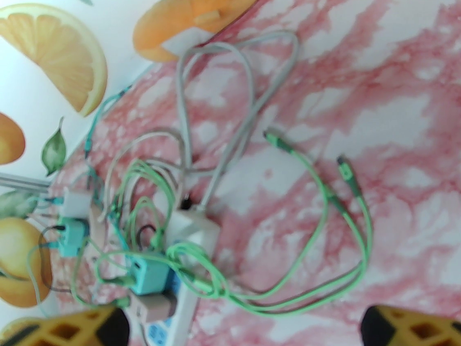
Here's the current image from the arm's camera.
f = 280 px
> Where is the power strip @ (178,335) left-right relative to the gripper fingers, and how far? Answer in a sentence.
The arm's lateral step to align the jaws with the power strip @ (178,335) is 8.0 centimeters to the left.
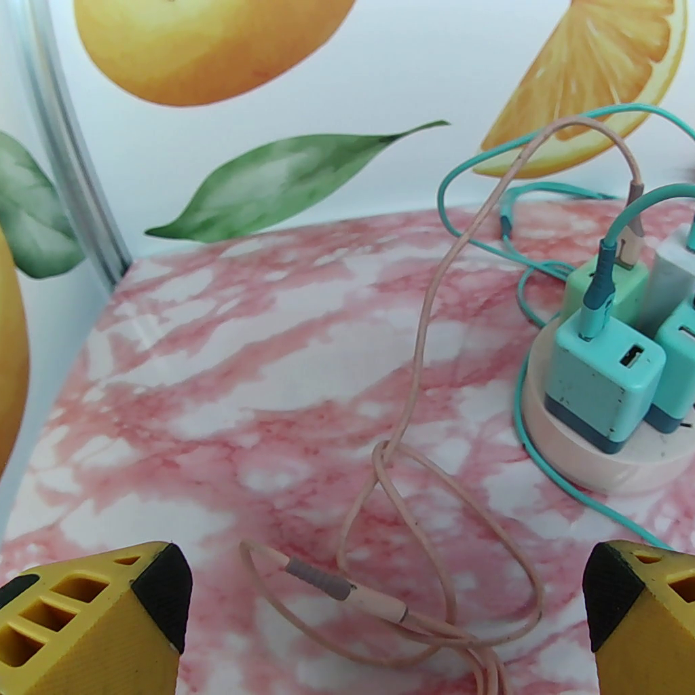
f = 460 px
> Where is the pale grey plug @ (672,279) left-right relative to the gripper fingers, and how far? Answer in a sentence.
The arm's lateral step to align the jaws with the pale grey plug @ (672,279) is 13.8 centimeters to the right.
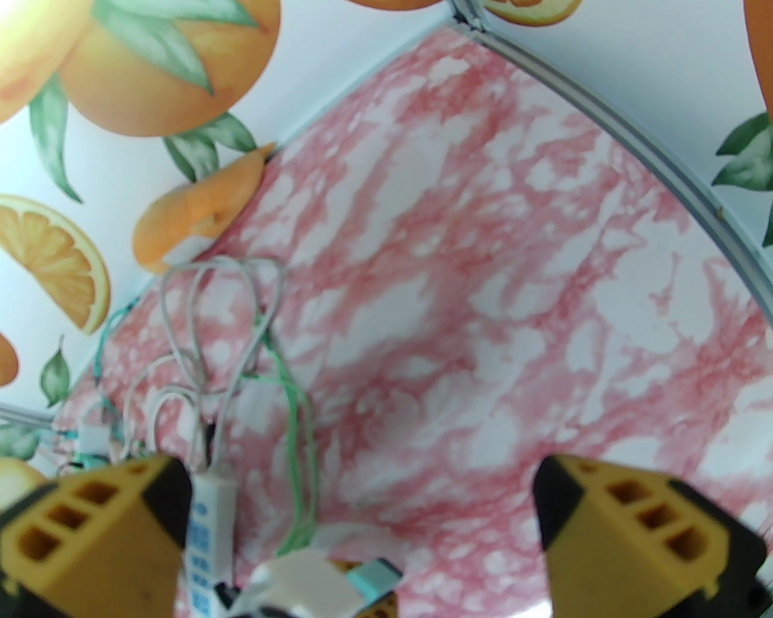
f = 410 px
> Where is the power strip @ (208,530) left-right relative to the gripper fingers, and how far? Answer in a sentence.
The arm's lateral step to align the jaws with the power strip @ (208,530) is 15.8 centimeters to the left.
